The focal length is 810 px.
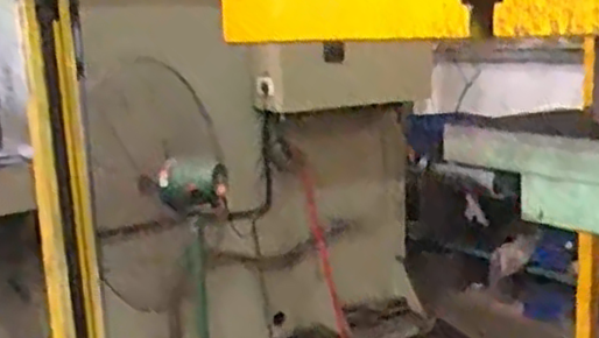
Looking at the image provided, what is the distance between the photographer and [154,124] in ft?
8.311

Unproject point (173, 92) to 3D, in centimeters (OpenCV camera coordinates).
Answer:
(-40.1, -24.2, 259.6)

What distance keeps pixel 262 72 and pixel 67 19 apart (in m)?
2.017

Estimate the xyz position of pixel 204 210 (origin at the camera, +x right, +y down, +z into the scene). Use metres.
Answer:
(-0.269, 0.118, 2.309)

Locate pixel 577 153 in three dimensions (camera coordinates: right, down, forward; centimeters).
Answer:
(21.8, -1.2, 62.6)

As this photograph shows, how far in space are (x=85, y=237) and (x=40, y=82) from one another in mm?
185

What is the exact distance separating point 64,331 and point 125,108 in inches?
62.13

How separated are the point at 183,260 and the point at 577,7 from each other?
6.666 feet

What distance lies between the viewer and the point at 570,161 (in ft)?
2.069

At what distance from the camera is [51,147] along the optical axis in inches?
36.16

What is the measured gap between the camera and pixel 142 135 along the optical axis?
250.0 centimetres

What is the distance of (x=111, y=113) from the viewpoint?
2420mm

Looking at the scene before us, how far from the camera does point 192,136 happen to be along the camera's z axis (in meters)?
2.618

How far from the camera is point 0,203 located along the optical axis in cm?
252.6

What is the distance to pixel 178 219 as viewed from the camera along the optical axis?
2.346 meters

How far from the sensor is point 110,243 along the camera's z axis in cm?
241.4
